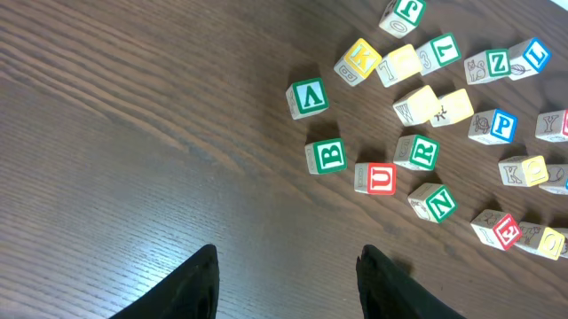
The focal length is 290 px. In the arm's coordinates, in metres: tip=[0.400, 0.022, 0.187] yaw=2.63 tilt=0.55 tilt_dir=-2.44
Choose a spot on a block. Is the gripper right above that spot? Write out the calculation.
Block: at (359, 61)
Going straight down, the gripper lands at: (243, 203)
Error right in the image ≈ 0.106 m
Error up in the image ≈ 0.140 m
Image right, in the arm's axes = (cos(yaw), sin(yaw)) = (cos(2.63), sin(2.63)) = (-0.872, 0.490)
Image up, in the arm's axes = (-sin(yaw), cos(yaw)) = (-0.490, -0.872)
Move = error right · image right + error up · image up = 0.106 · (-0.872, 0.490) + 0.140 · (-0.490, -0.872) = (-0.161, -0.070) m
New position = tip + move = (0.400, 0.022) + (-0.161, -0.070) = (0.239, -0.048) m
Distance to move = √((-0.161)² + (-0.070)²) = 0.176 m
Lined up (within 0.02 m)? 0.176 ≥ 0.02, so no
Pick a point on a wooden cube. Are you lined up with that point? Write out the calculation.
Wooden cube: at (495, 227)
Going straight down, the gripper lands at: (243, 203)
Error right in the image ≈ 0.264 m
Error up in the image ≈ -0.024 m
Image right, in the arm's axes = (cos(yaw), sin(yaw)) = (cos(2.63), sin(2.63)) = (-0.872, 0.490)
Image up, in the arm's axes = (-sin(yaw), cos(yaw)) = (-0.490, -0.872)
Move = error right · image right + error up · image up = 0.264 · (-0.872, 0.490) + (-0.024) · (-0.490, -0.872) = (-0.218, 0.150) m
New position = tip + move = (0.400, 0.022) + (-0.218, 0.150) = (0.182, 0.172) m
Distance to move = √((-0.218)² + 0.150²) = 0.265 m
Lined up (within 0.02 m)? 0.265 ≥ 0.02, so no
